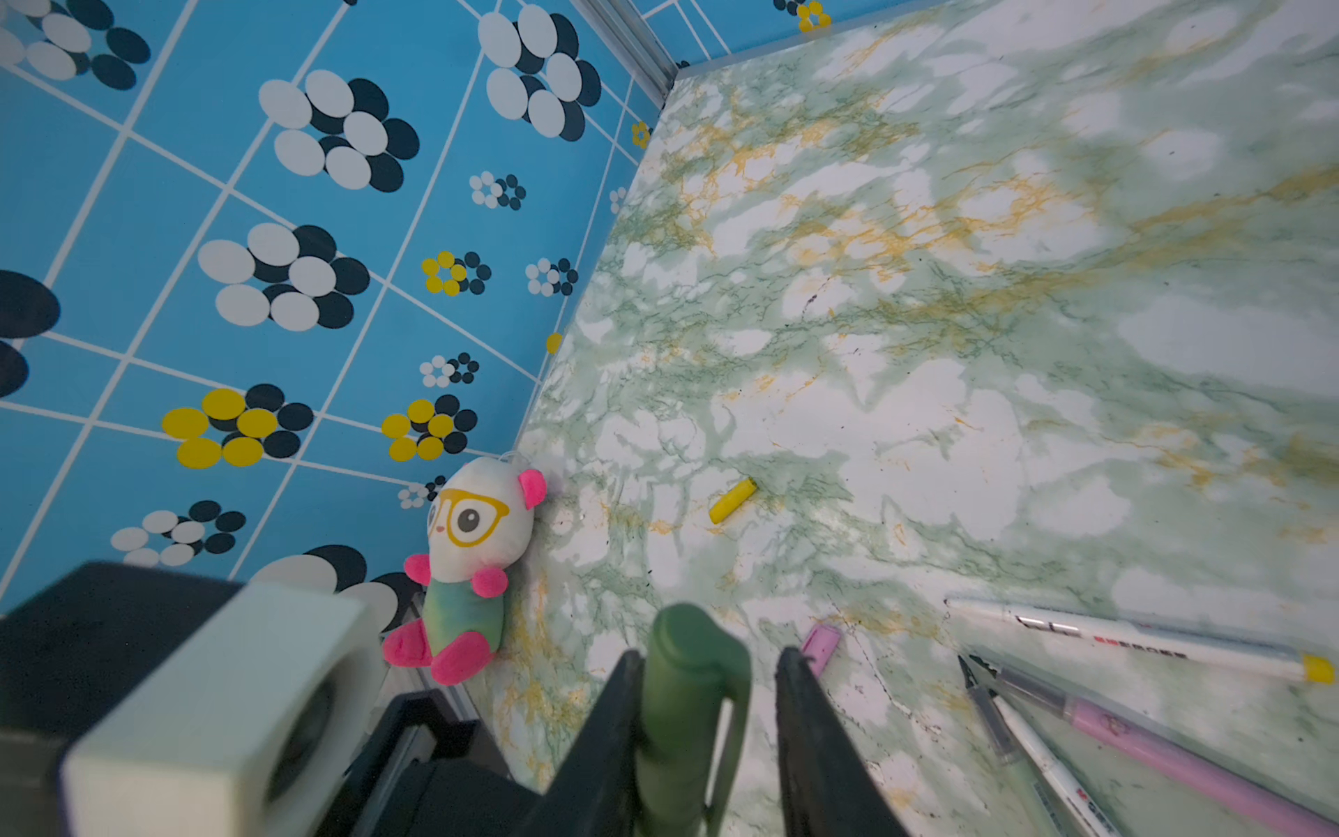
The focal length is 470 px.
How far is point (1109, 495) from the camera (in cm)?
22.6
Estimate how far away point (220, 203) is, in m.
0.388
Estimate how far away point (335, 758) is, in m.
0.082
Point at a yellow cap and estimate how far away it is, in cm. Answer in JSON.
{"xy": [732, 499], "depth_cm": 34.3}
